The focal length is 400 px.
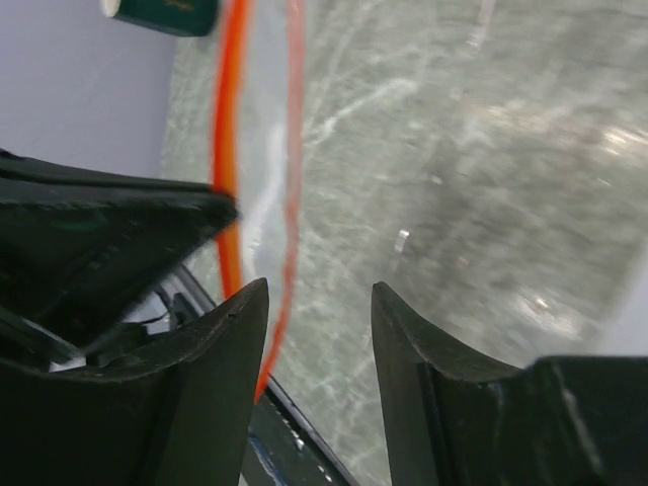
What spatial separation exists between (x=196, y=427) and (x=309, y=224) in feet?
0.98

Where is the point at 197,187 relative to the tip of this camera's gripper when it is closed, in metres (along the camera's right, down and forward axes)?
(-0.049, -0.040, 0.011)

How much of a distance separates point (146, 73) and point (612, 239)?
65.1 cm

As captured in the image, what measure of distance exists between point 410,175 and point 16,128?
1.875ft

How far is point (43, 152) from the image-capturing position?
57.6 centimetres

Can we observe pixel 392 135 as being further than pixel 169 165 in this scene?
No

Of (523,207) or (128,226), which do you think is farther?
(523,207)

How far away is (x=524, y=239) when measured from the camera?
225 mm

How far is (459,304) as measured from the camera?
0.844 ft

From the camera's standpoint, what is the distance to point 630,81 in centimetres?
18.8

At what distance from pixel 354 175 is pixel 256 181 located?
0.15 m

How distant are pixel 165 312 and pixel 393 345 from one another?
57.9 centimetres

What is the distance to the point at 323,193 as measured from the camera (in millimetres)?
353

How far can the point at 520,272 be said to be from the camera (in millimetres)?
228

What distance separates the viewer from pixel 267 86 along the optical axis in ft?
1.36

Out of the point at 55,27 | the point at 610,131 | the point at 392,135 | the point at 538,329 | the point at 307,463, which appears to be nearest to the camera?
the point at 610,131

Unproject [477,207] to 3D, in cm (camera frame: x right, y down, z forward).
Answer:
(9.0, -2.1, 24.7)

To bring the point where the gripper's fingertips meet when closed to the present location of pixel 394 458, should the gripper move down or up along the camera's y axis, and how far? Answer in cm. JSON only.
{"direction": "down", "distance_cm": 3.4}

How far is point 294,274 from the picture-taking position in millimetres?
389

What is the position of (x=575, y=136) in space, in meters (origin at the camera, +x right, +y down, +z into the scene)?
(0.127, -0.055, 0.205)

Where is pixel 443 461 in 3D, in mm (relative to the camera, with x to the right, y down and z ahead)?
(18, 34, 62)

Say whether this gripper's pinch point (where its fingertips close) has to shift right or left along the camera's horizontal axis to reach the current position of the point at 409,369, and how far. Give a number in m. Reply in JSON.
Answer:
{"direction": "right", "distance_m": 0.020}

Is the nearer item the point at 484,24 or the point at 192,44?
the point at 484,24

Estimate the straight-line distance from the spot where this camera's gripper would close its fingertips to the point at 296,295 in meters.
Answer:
0.24

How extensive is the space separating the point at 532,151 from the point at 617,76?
50mm

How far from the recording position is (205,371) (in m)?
0.08

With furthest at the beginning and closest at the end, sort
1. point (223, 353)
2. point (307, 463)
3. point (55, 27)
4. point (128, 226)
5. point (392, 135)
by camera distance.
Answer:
point (55, 27)
point (307, 463)
point (392, 135)
point (128, 226)
point (223, 353)
